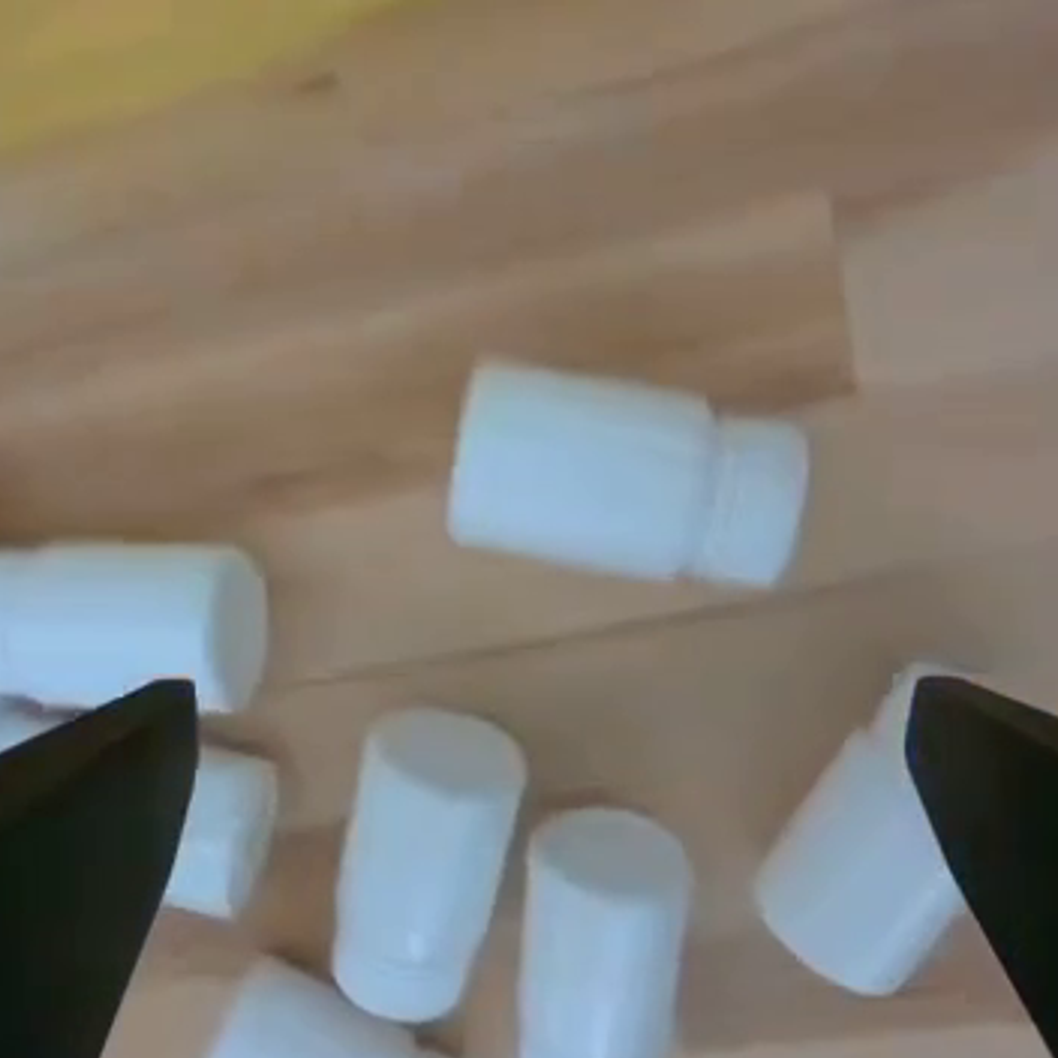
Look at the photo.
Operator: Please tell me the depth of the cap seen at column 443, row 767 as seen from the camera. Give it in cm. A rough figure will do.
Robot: 23cm.
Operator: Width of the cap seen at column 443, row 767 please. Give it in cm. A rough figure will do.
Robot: 4cm.
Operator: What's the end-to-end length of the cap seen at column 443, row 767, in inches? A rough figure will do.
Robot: 3in.
